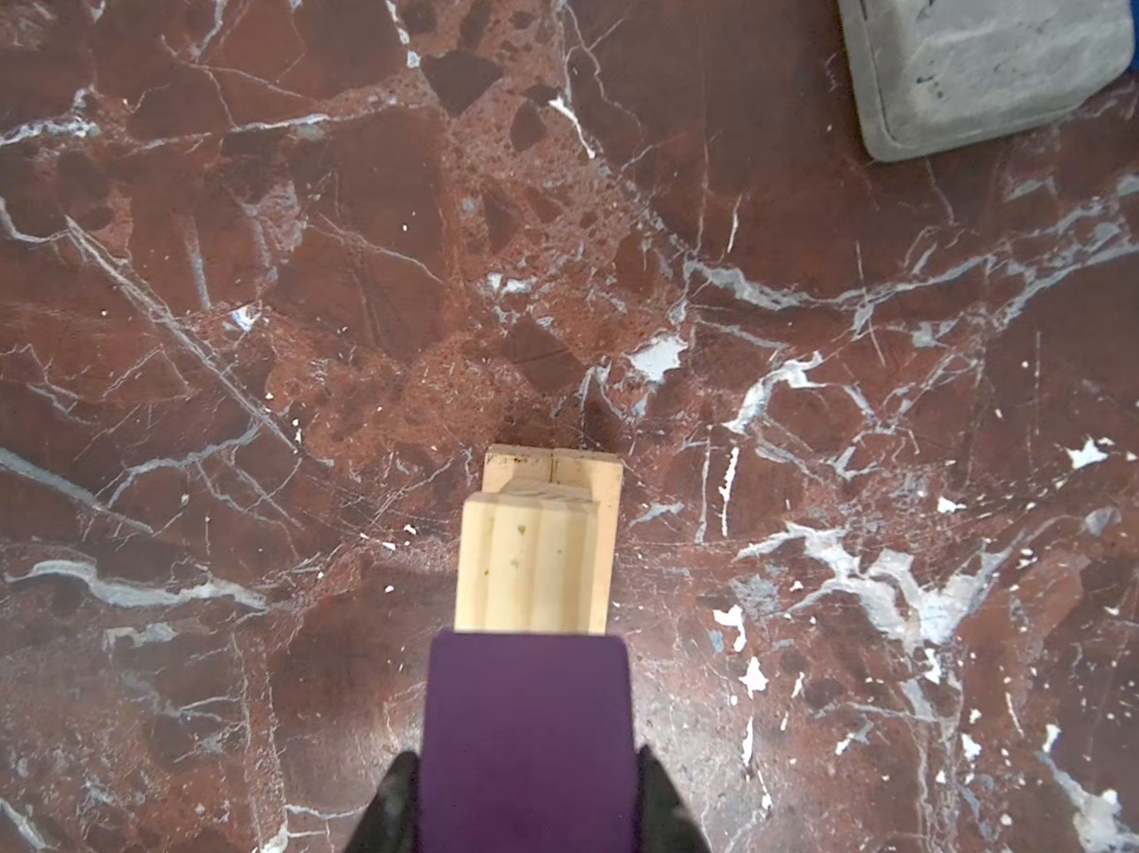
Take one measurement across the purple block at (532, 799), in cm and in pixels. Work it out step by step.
Physical span: about 2.9 cm
Edge pixels: (418, 799), (637, 799)
Span in the image = 637 - 418 = 219 px
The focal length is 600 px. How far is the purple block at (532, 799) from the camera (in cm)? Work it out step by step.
Depth = focal length * physical span / span in the image = 600 * 2.9 / 219 = 7.9 cm
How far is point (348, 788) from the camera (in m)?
0.263
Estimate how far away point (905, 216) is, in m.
0.223
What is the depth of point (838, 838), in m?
0.238
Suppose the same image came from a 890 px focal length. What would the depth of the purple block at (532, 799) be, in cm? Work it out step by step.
Depth = focal length * physical span / span in the image = 890 * 2.9 / 219 = 11.8 cm
